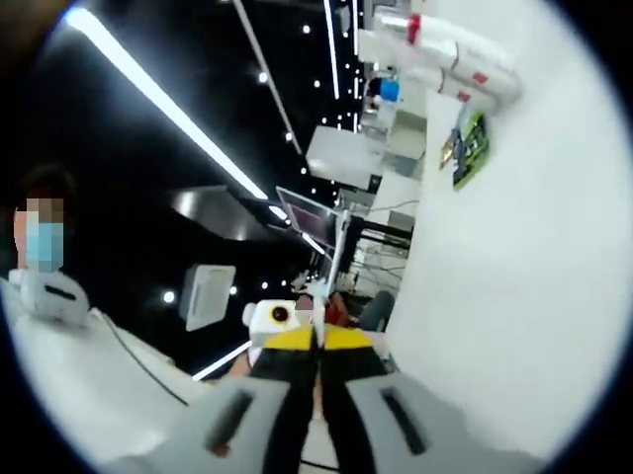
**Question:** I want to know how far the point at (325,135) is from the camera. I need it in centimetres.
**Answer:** 461.3 cm.

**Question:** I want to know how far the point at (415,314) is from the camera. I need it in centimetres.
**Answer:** 30.5 cm.

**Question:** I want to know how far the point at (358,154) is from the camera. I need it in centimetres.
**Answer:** 428.8 cm.

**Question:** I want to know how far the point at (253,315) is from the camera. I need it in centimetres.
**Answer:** 26.4 cm.

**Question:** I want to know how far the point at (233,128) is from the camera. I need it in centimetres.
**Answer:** 258.6 cm.

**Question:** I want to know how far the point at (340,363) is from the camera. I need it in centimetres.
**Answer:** 7.6 cm.

